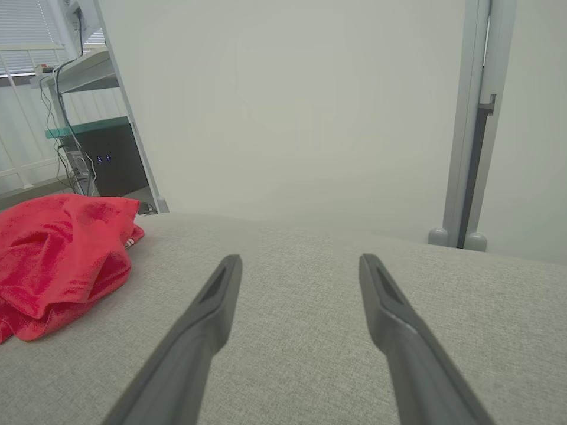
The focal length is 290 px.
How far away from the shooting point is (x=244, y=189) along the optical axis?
0.875 m

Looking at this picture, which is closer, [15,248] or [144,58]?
[15,248]

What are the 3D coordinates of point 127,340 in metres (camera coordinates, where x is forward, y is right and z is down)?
(0.235, -0.128, 0.105)

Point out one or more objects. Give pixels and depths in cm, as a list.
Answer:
- pale partition panel [301, 118]: 69.6 cm

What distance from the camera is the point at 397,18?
0.529m

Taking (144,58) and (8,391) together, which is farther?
(144,58)

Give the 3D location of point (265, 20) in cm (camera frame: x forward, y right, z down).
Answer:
(66.0, -3.9, -41.5)

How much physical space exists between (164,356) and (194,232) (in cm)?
39.5

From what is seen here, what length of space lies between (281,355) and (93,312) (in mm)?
198

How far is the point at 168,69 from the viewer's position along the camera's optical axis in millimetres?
860

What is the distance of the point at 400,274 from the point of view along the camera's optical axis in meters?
0.274

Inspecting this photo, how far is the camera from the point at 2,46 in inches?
77.17

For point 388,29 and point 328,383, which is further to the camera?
point 388,29

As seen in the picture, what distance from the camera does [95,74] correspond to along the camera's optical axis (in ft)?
4.178

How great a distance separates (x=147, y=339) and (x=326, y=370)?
0.147 metres

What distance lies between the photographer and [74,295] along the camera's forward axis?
255 mm

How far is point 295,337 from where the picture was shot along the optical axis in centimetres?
21.0

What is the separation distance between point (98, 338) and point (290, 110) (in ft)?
1.983
